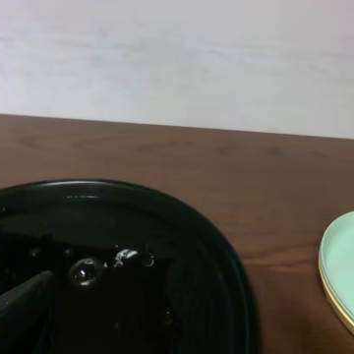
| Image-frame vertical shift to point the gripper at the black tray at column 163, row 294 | Down |
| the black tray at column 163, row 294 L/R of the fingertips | Left |
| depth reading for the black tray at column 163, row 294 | 29 centimetres |
